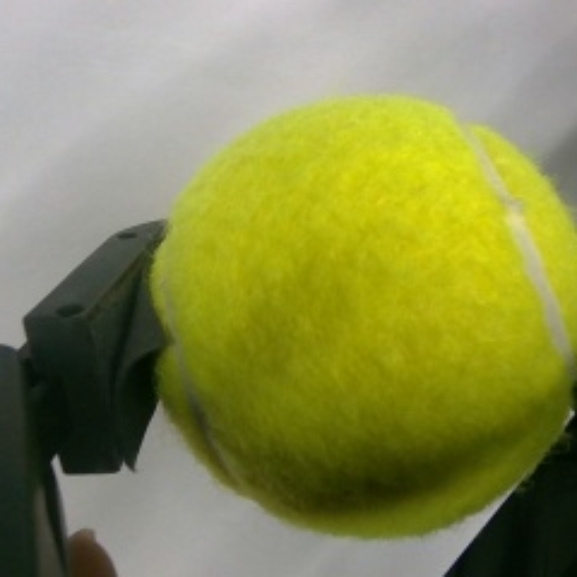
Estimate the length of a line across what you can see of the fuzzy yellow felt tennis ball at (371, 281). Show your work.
True size ≈ 5.3 cm
Edges: (371, 97), (371, 537)
Size in pixels = 537 − 97 = 440 px
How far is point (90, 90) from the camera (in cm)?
14.2
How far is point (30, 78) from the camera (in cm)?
13.7
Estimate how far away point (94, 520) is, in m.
0.15
